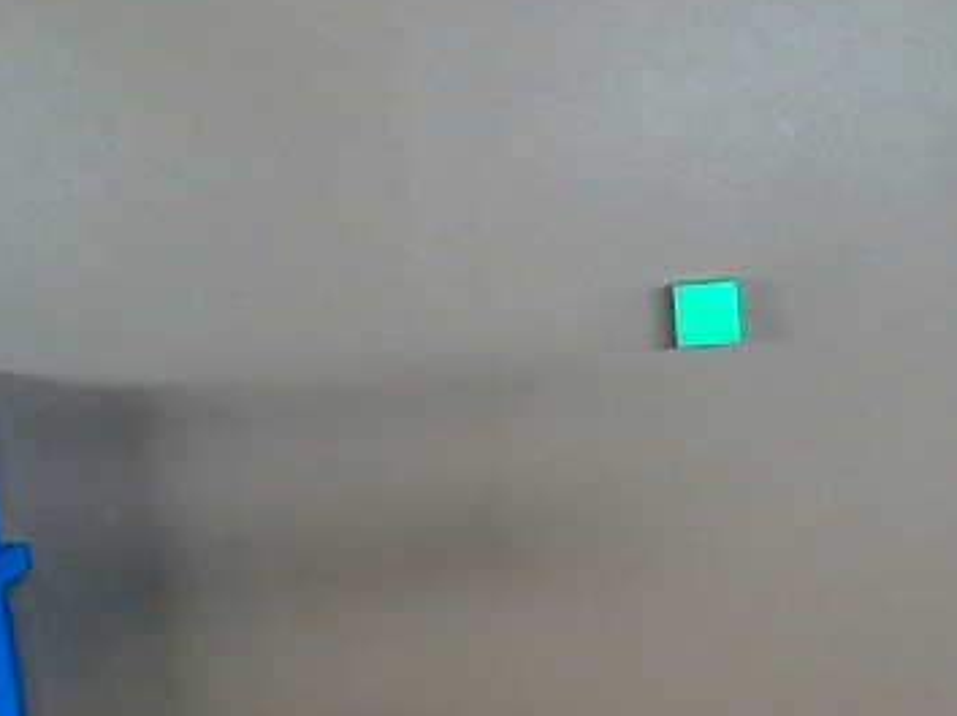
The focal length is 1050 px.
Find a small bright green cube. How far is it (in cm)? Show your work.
Location: (703, 307)
Edges: (672, 316), (740, 311)
Apparent size = sqrt((740 - 672)^2 + (316 - 311)^2) = 68 px
Physical size ≈ 3.8 cm
Depth = focal length * physical size / apparent size = 1050 * 3.8 / 68 = 58.7 cm
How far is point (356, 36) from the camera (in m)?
0.60
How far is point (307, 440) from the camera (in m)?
0.65
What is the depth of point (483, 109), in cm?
60.9
